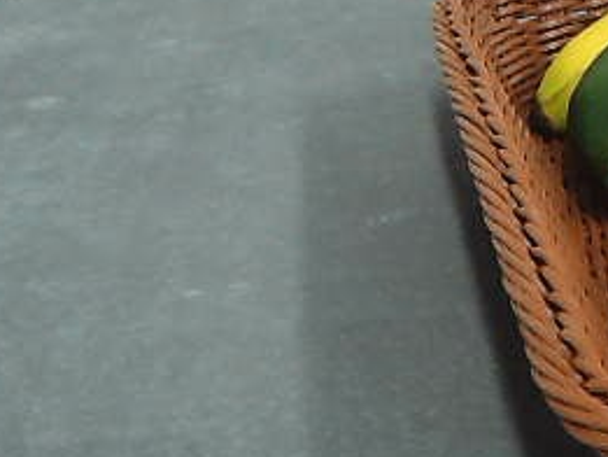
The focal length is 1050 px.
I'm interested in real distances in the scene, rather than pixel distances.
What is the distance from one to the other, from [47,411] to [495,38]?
0.228 metres

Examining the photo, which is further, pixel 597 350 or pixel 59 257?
pixel 59 257

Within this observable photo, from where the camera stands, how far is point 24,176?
469mm

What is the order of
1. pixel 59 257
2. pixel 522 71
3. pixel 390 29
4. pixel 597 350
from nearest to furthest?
pixel 597 350 < pixel 59 257 < pixel 522 71 < pixel 390 29

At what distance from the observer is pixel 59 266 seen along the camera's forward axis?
40.1cm

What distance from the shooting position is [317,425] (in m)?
0.308

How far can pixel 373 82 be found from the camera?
51.6 centimetres

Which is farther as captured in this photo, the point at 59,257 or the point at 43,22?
the point at 43,22

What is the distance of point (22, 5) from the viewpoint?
2.266ft

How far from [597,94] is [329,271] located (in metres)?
0.110

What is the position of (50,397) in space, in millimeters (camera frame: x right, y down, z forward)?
(-80, 54, 334)

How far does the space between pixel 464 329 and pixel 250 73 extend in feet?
0.809

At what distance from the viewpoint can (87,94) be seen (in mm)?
543

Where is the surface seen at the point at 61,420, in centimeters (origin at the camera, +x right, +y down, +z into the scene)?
(-7.4, 5.9, 32.3)

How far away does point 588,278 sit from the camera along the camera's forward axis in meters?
0.333

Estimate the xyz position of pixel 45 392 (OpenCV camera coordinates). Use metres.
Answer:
(-0.082, 0.052, 0.336)

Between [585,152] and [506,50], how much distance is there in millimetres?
92

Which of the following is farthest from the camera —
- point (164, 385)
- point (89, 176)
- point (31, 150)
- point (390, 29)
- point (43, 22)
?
point (43, 22)

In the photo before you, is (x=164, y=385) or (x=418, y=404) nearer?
(x=418, y=404)

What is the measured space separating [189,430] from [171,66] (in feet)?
0.969

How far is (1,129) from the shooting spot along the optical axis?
0.515 m

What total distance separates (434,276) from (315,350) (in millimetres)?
55

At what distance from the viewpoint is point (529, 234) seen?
27.5 cm
